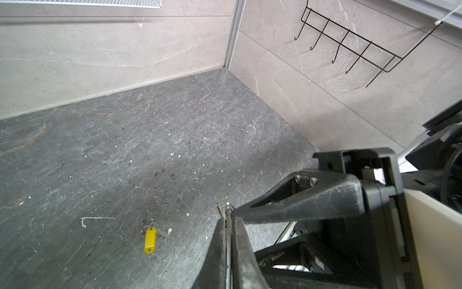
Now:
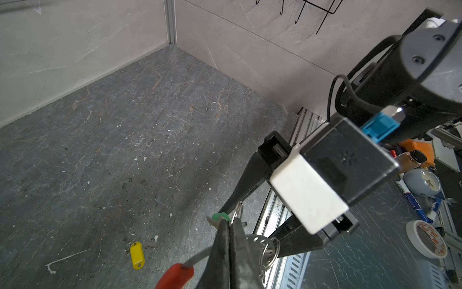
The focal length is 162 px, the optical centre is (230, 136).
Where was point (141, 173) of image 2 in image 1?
[173, 168]
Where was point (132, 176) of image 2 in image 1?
[165, 167]
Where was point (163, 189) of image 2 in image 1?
[187, 188]
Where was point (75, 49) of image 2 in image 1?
[153, 56]
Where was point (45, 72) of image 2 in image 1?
[128, 68]
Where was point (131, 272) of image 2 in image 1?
[141, 253]
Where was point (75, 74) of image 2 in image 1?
[146, 73]
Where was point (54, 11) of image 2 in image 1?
[149, 26]
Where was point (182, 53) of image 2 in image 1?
[232, 77]
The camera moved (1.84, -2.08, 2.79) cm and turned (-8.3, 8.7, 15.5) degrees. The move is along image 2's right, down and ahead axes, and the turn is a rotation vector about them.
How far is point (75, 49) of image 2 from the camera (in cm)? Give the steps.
Match in image 1: (153, 56)
Lens distortion: small, but non-square pixels can throw off triangulation
Depth ~ 51.8 cm
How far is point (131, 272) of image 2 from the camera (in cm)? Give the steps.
Match in image 1: (141, 253)
Lens distortion: small, but non-square pixels can throw off triangulation
Depth ~ 33.0 cm
